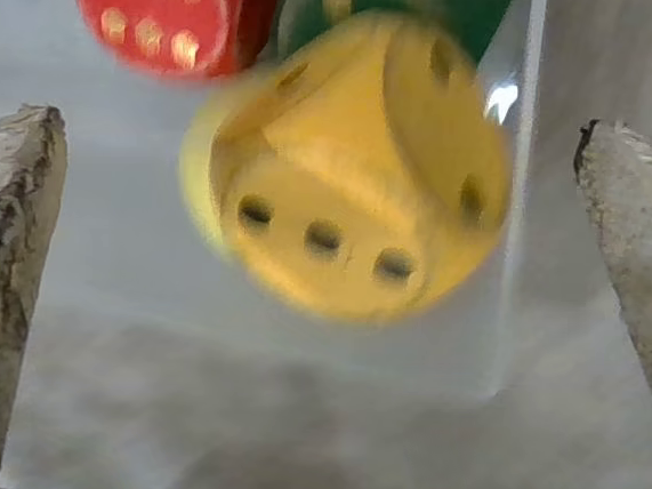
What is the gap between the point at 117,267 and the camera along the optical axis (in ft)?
1.159

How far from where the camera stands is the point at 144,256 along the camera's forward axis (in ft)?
1.118

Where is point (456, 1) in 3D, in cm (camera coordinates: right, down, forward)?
(3.1, -5.9, 17.8)

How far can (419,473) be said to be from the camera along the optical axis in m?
0.365

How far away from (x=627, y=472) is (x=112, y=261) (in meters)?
0.242

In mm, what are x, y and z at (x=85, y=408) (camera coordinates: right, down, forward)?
(-147, 99, 444)

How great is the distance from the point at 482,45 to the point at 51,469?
0.450 meters

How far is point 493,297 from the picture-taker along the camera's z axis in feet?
0.934

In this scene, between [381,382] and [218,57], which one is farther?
[381,382]

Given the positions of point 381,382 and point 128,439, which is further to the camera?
point 128,439

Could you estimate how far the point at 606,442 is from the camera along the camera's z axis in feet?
1.012

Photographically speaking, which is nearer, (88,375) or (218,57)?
(218,57)

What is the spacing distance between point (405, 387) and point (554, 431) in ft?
0.203

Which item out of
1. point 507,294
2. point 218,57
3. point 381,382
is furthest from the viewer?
point 381,382

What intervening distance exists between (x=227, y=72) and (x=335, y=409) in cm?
20.3

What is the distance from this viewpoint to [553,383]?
0.300m

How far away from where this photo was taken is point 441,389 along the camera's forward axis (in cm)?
32.4

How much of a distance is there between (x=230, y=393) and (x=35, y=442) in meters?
0.197

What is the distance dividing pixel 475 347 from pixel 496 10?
15.5 cm

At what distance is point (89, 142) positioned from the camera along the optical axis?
30.7 centimetres

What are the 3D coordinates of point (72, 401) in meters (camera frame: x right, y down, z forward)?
(-0.155, 0.096, 0.444)

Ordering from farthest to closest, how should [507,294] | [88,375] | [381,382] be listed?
[88,375] > [381,382] > [507,294]

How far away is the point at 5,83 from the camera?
30.4 centimetres
